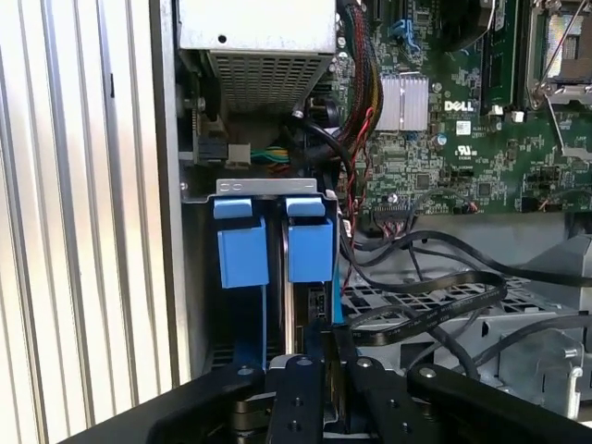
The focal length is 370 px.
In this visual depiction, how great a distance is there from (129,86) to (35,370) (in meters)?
0.246

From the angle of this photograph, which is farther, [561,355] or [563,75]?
[563,75]

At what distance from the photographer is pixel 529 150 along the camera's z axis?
1.064 feet

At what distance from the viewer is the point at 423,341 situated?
0.242 meters

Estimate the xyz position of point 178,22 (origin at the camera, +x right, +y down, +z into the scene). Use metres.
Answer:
(-0.045, -0.079, 0.140)

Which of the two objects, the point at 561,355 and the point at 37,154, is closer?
the point at 561,355

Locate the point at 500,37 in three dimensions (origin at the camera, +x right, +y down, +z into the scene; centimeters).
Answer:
(16.4, -15.1, 28.9)

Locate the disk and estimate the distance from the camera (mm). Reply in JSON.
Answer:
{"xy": [309, 252], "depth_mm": 166}

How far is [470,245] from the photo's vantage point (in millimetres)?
334

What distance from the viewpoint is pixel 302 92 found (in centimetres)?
21.5

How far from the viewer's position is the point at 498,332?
0.247 metres

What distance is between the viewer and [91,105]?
28.7 centimetres

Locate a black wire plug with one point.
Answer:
(320, 325)

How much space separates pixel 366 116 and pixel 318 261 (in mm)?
116

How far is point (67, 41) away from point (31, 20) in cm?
2.7

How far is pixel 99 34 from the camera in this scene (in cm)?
28.3

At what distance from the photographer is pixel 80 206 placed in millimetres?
294

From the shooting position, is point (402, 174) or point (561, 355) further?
point (402, 174)

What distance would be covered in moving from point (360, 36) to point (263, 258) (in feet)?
0.499
